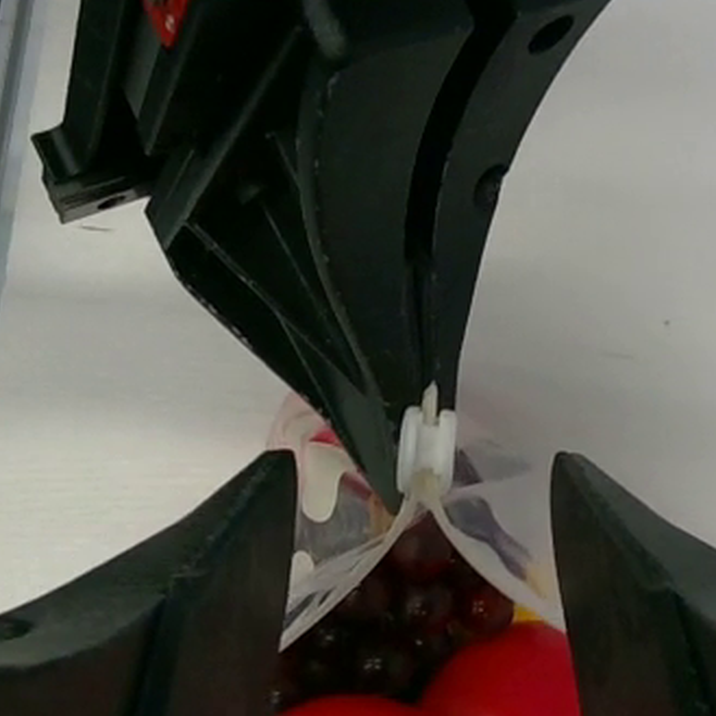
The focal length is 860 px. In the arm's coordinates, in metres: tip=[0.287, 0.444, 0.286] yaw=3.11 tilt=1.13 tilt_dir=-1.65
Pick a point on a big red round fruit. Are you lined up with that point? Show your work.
Big red round fruit: pixel (501, 697)
Where the gripper would land if lowered straight down: (412, 483)
Offset right in the image ≈ 0.033 m
Offset up in the image ≈ -0.051 m
Image right, in the arm's axes = (cos(yaw), sin(yaw)) = (cos(3.11), sin(3.11)) = (-1.000, 0.032)
Image up, in the arm's axes = (-sin(yaw), cos(yaw)) = (-0.032, -1.000)
Move = offset right * image right + offset up * image up = 0.033 * (-1.000, 0.032) + (-0.051) * (-0.032, -1.000) = (-0.031, 0.052) m
Target = tip + move = (0.287, 0.444) + (-0.031, 0.052) = (0.256, 0.496) m
Length of the move = sqrt((-0.031)^2 + 0.052^2) = 0.061 m
Lined up (within 0.02 m)? 0.061 >= 0.02, so no
